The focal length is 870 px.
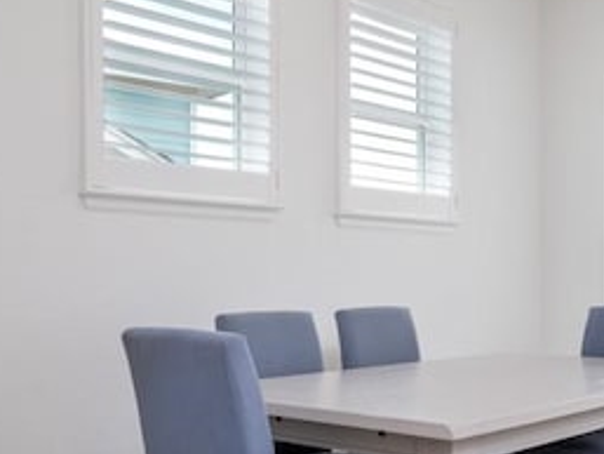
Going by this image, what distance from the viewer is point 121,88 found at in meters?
3.47

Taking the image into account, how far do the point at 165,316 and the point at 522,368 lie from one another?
138cm

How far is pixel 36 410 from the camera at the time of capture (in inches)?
124

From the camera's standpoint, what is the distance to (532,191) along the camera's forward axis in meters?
5.29

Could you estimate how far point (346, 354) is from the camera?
3.35m

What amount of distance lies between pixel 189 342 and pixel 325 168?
2254mm

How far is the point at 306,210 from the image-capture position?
4013 millimetres

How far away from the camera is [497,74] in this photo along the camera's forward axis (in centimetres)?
509

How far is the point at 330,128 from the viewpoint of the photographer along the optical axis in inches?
163

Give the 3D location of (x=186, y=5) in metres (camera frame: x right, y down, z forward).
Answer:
(-0.43, -0.86, 3.60)

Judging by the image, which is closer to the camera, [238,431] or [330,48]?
[238,431]

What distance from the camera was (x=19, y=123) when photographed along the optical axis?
319 cm

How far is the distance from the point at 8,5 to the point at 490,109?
277cm

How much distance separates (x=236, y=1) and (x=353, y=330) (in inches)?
58.3

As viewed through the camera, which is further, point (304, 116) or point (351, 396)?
point (304, 116)

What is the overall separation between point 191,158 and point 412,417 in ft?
6.36

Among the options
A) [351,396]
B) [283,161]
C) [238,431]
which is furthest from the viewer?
[283,161]

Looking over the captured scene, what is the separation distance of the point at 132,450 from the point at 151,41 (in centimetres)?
155

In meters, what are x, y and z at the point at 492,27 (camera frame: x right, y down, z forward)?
(1.12, -1.17, 5.06)

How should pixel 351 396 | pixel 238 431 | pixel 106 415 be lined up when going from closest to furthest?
pixel 238 431 → pixel 351 396 → pixel 106 415

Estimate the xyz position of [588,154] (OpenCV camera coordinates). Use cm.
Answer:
(174, -45, 513)

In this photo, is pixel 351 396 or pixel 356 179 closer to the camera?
pixel 351 396

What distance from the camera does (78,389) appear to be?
10.7 feet
